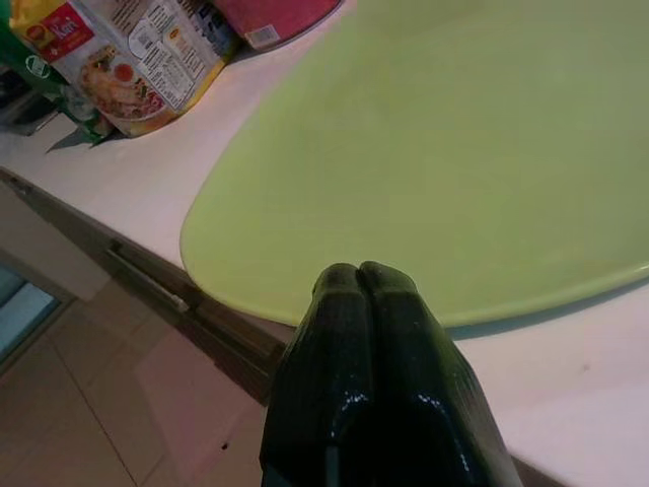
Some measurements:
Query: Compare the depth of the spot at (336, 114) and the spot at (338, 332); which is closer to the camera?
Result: the spot at (338, 332)
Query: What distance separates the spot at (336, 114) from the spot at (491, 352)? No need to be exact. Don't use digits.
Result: sixteen centimetres
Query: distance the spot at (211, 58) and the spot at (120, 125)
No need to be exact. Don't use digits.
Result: ten centimetres
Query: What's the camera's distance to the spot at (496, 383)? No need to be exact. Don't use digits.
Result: ten centimetres
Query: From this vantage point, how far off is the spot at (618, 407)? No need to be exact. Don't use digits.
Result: eight centimetres
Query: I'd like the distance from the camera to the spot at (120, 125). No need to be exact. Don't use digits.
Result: thirty-seven centimetres
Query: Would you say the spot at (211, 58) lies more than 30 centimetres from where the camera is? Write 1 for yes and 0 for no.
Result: 1
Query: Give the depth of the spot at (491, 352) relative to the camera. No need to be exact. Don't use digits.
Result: ten centimetres
